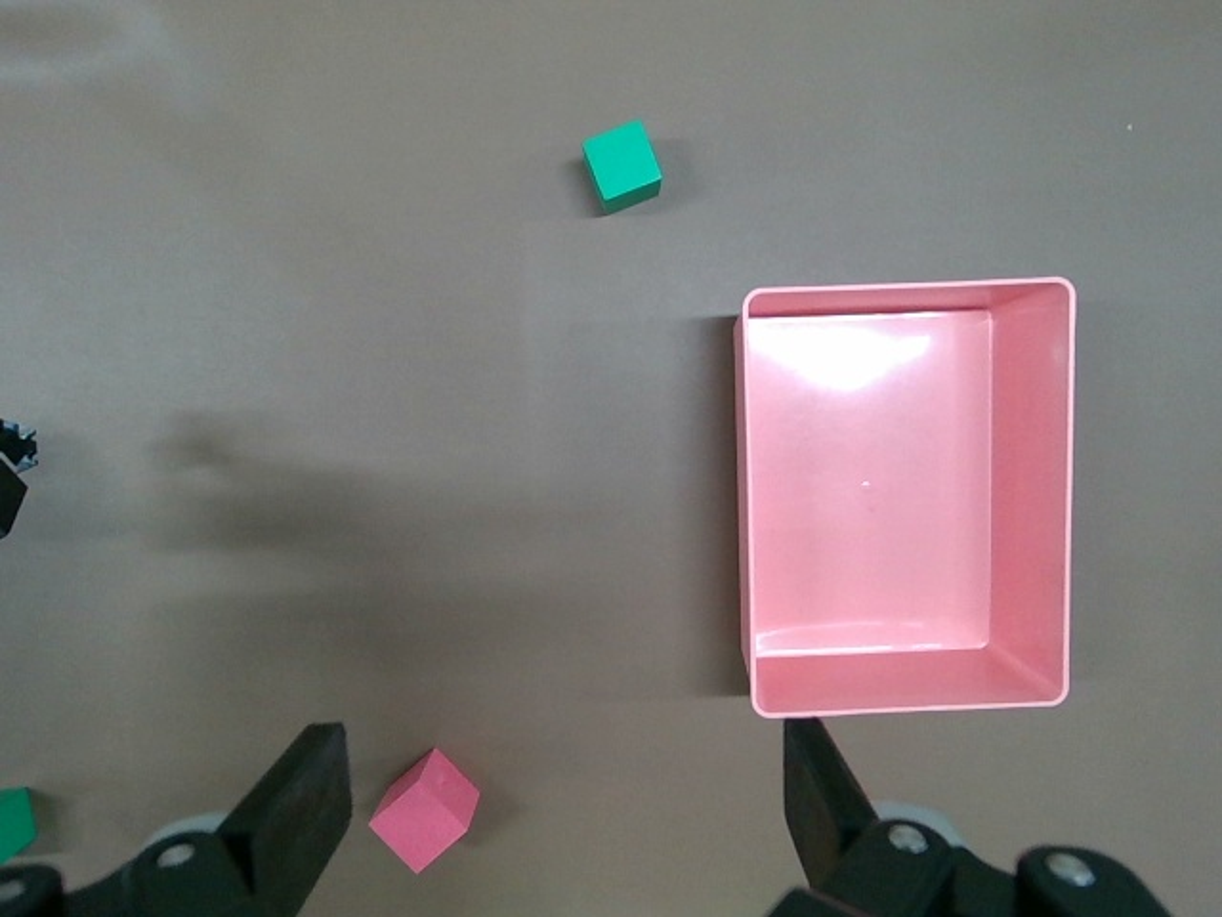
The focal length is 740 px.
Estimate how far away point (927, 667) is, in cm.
61.9
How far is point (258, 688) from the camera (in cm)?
66.2
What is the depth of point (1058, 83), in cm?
60.7
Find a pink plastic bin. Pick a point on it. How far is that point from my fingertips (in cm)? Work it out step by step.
Where the fingertips would meet: pixel (567, 730), depth ≈ 16.4 cm
Pink plastic bin: pixel (905, 409), depth ≈ 63.2 cm
Ahead = object depth - fingertip depth = 63.2 - 16.4 = 46.8 cm
Right of the fingertips ≈ 26.0 cm
Down from the fingertips ≈ -10.4 cm
Total distance = √(ahead² + right² + down²) = √(46.8² + 26.0² + (-10.4)²) = 54.5 cm
